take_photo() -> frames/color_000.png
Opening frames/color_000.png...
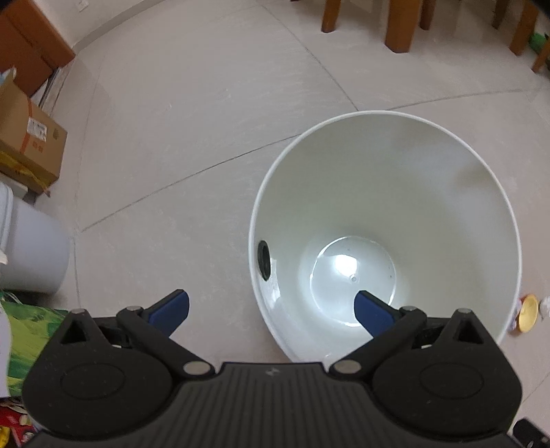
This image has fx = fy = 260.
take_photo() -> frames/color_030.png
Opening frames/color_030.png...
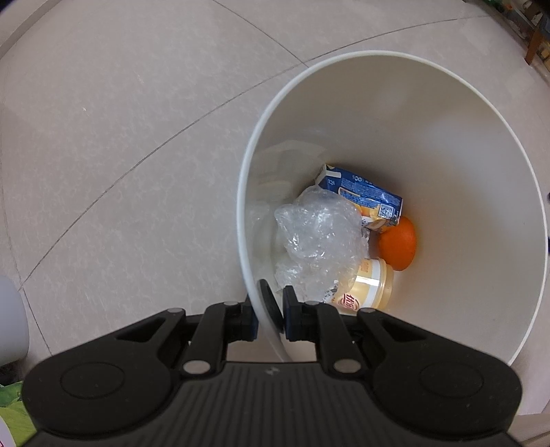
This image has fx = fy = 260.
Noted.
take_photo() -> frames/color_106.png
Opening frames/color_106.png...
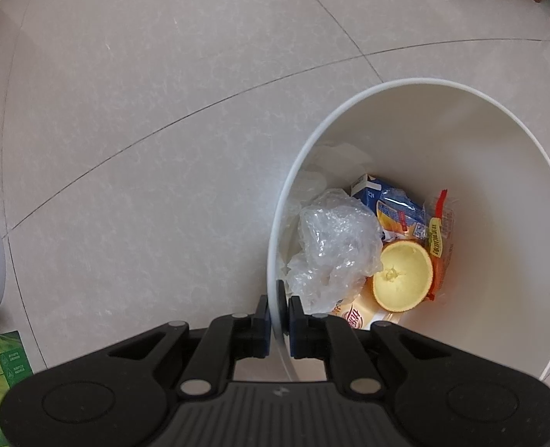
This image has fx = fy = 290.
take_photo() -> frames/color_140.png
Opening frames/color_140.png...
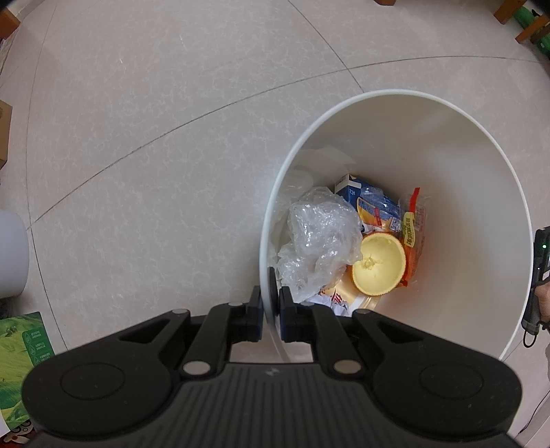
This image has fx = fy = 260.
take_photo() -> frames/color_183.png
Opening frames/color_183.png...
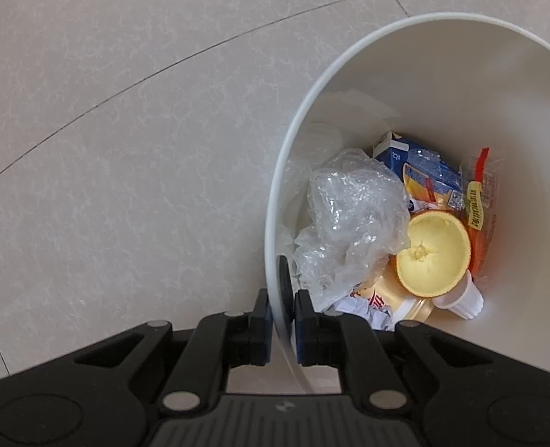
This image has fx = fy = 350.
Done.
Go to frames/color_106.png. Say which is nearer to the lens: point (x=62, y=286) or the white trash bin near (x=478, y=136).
The white trash bin near (x=478, y=136)
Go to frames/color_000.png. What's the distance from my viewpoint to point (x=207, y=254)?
475 mm
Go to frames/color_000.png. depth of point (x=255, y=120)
554 mm
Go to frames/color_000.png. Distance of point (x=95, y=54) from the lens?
869 mm
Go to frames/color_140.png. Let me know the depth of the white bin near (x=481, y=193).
179 mm
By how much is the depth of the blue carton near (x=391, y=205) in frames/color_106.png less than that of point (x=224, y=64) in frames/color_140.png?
124 mm
